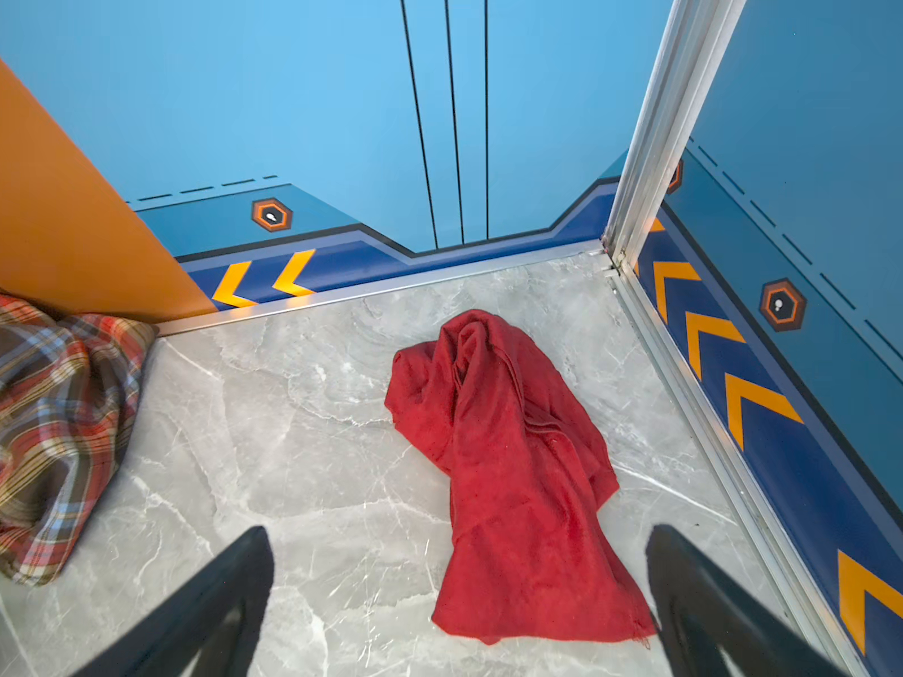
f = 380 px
Advance the TCP 0.4 meters along its approach direction: would it remain short of the hexagon emblem at column 781, row 299? Write 1 for yes and 0 for no. Answer: 0
So is the hexagon emblem at column 781, row 299 left of the fingers, or right of them? Answer in a sentence. Answer: From the hand's current position, the hexagon emblem at column 781, row 299 is to the right.
